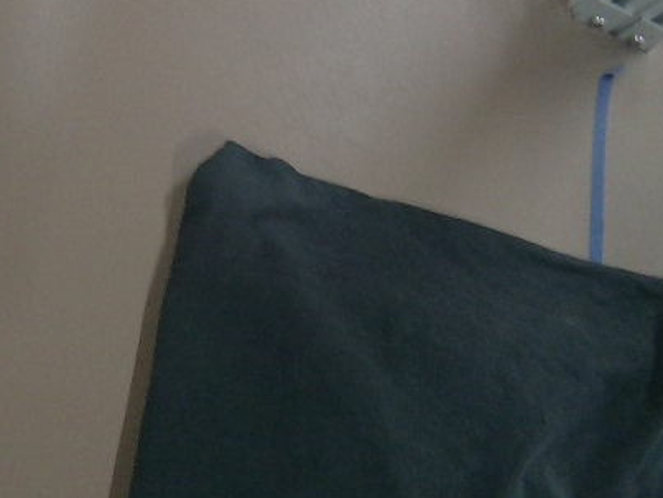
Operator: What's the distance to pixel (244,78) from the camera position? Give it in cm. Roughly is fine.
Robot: 37 centimetres
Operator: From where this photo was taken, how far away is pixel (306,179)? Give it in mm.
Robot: 367 millimetres
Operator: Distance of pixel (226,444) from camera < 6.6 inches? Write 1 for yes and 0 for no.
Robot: 0
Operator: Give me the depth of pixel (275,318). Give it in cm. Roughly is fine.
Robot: 33 centimetres
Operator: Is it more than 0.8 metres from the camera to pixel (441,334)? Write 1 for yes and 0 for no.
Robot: 0
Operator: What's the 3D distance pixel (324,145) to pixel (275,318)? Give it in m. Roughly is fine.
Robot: 0.10 metres
